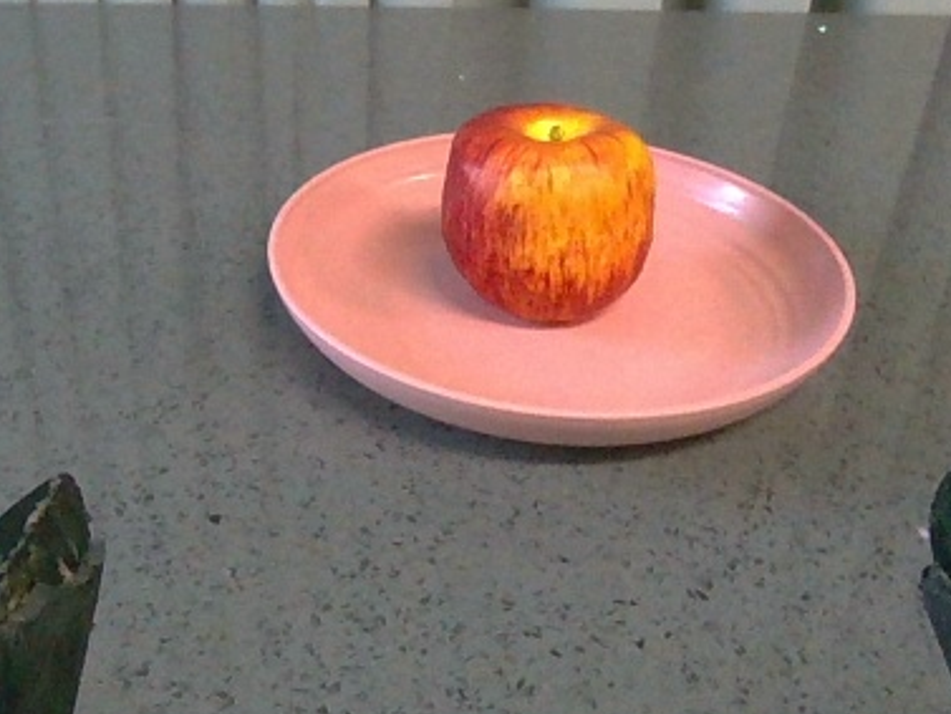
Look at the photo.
Question: How far must you still advance to be level with the wide pink plate seen at (740, 306) (cm)?
Answer: ~21.9 centimeters

Question: Sighting down the gripper, is the apple seen at (548, 180) within 5 centimeters of that line?
Answer: no

Question: What's the depth to the apple seen at (548, 180) (cm)?
Answer: ~30.8 centimeters

